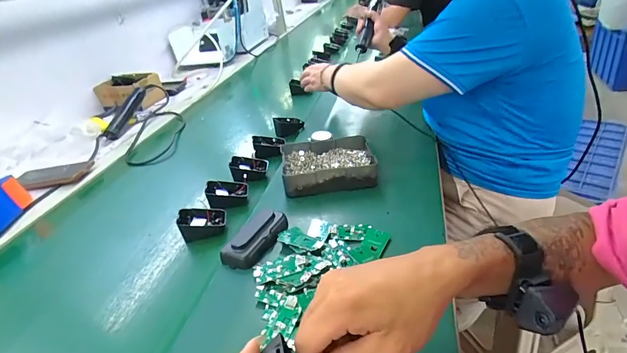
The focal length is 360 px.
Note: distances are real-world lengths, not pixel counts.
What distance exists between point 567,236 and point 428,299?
0.590ft

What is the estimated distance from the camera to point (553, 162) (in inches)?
26.65

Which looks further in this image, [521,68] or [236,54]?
[236,54]

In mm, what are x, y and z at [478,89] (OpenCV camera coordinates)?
(293, -155, 629)

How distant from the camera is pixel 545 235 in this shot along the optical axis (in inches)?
13.06

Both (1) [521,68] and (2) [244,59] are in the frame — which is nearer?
(1) [521,68]

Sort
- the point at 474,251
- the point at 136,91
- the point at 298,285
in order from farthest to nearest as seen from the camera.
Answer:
the point at 136,91
the point at 298,285
the point at 474,251

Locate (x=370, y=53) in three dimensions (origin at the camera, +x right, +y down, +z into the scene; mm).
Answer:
(186, -397, 1157)

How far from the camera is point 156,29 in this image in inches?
58.21

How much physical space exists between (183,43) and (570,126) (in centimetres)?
136.5

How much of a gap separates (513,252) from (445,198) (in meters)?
0.458

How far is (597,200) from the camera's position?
3.543 feet

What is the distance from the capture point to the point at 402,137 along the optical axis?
0.758m

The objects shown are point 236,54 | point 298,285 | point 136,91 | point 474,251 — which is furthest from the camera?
point 236,54

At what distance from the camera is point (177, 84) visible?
1279mm

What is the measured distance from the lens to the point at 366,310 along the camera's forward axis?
9.62 inches

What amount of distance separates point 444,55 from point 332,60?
0.890 metres

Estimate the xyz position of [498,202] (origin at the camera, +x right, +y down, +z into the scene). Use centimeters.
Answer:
(37.6, 5.3, 72.4)

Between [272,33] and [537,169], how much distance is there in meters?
1.642

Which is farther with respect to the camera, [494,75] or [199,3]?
[199,3]

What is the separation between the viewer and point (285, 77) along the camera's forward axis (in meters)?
2.152

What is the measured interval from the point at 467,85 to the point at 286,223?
397mm

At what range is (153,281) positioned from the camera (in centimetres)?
50.9
